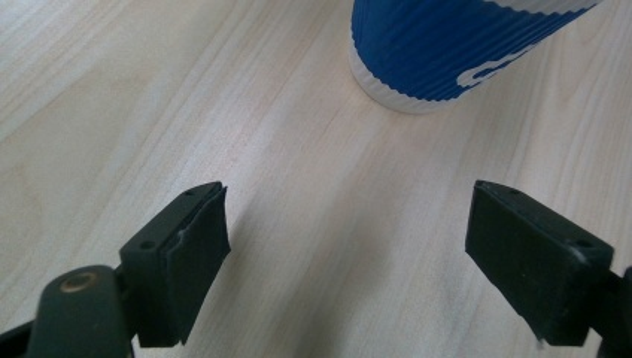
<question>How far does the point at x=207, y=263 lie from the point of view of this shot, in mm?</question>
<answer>approximately 81 mm</answer>
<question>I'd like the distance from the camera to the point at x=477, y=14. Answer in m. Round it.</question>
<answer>approximately 0.08 m</answer>
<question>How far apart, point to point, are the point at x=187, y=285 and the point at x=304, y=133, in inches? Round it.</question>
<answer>approximately 3 in</answer>
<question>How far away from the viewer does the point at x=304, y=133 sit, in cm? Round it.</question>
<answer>approximately 13 cm</answer>
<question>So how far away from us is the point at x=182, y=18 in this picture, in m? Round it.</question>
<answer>approximately 0.14 m</answer>
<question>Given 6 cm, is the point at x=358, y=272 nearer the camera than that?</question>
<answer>no</answer>
